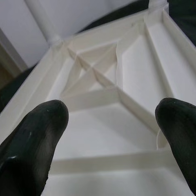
**The ribbed underside at (100, 98) vs the spot at pixel (170, 119): is the first one farther from the camera? Yes or no?**
yes

**camera to the spot at pixel (121, 107) distance pls**
It's about 20.4 cm away.

**Find the real distance, not the image one, between the spot at pixel (170, 46) and the ribbed underside at (100, 98).**
Around 13.5 cm.

**I'd like the distance from the camera to the spot at pixel (165, 122).**
Around 9.1 cm.

**For my depth test, please say which of the spot at pixel (95, 66) and the spot at pixel (133, 111) is the farther object.**
I'd go with the spot at pixel (95, 66).

**Camera-to-spot at pixel (28, 141) range?**
It's roughly 6.0 cm from the lens.

